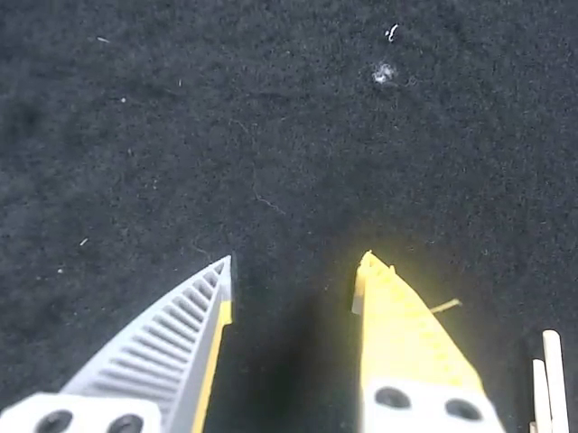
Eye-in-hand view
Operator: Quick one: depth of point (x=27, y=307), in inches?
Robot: Approx. 5.1 inches.
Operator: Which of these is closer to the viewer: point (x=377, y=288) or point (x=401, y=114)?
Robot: Point (x=377, y=288).
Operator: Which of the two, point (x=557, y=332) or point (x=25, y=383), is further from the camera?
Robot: Point (x=557, y=332).
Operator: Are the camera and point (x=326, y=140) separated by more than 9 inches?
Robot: No.
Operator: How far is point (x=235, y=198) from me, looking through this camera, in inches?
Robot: Approx. 5.9 inches.
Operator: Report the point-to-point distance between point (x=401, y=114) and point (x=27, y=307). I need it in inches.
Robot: Approx. 6.0 inches.
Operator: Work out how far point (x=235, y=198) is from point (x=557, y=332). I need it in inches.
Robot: Approx. 6.5 inches.
